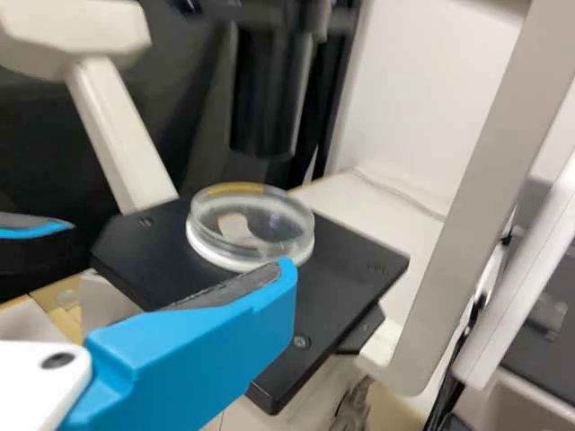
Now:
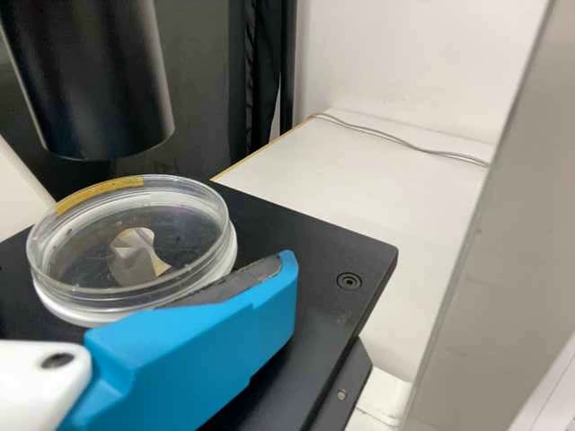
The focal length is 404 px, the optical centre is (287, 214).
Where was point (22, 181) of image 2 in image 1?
[159, 163]
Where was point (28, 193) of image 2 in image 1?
[161, 171]
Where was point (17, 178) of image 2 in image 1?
[156, 160]
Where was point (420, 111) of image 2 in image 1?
[436, 180]
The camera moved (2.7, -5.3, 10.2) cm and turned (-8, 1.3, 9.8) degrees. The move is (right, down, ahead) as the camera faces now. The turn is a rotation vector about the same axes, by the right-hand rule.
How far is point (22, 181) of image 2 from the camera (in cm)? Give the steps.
In image 1: (159, 163)
Lens distortion: small
With the camera's turn undone = (159, 163) rotated by (8, -1.3, -9.8) degrees = (134, 128)
Shift in x = 134 - 22 = 112 px
Pixels from centre = 134 - 287 = -153 px
Depth = (focal length × move right - pixels from centre × move ahead) / shift = (404 × 2.7 - (-153) × 10.2) / 112 = (1090.8 - (-1560.6)) / 112 = 2651.4 / 112 = 23.7 cm
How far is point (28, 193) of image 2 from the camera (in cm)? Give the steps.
In image 1: (161, 171)
Lens distortion: small
With the camera's turn undone = (161, 171) rotated by (8, -1.3, -9.8) degrees = (138, 136)
Shift in x = 138 - 28 = 110 px
Pixels from centre = 138 - 287 = -149 px
Depth = (focal length × move right - pixels from centre × move ahead) / shift = (404 × 2.7 - (-149) × 10.2) / 110 = (1090.8 - (-1519.8)) / 110 = 2610.6 / 110 = 23.7 cm
